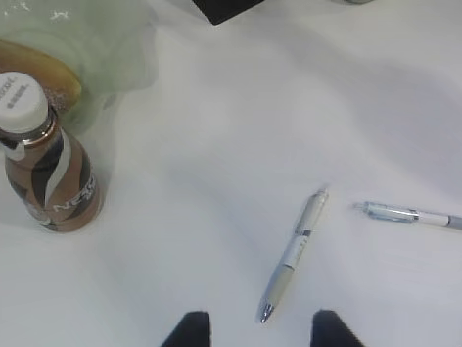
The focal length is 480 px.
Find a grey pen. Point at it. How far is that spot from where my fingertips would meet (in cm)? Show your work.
Where the fingertips would meet: at (262, 346), depth ≈ 12.0 cm
Grey pen: at (309, 216), depth ≈ 45.0 cm
Ahead = object depth − fingertip depth = 45.0 − 12.0 = 33.0 cm
Right of the fingertips ≈ 5.1 cm
Down from the fingertips ≈ -3.5 cm
Total distance = √(ahead² + right² + down²) = √(33.0² + 5.1² + (-3.5)²) = 33.6 cm
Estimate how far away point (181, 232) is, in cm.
43.4
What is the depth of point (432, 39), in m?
0.56
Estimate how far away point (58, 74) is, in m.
0.41
